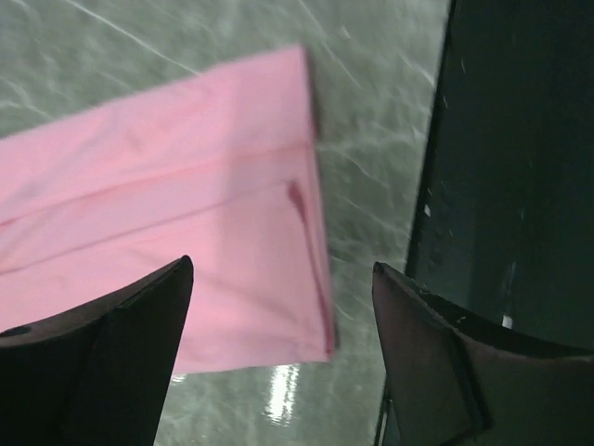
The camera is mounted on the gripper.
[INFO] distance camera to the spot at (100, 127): 33 cm
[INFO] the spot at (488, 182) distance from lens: 25 cm
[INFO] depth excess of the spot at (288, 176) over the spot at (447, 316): 19 cm
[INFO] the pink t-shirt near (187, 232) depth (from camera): 30 cm
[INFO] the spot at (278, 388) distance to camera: 28 cm
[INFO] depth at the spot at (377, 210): 27 cm
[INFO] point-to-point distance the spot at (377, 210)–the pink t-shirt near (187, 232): 16 cm
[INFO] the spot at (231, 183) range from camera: 30 cm
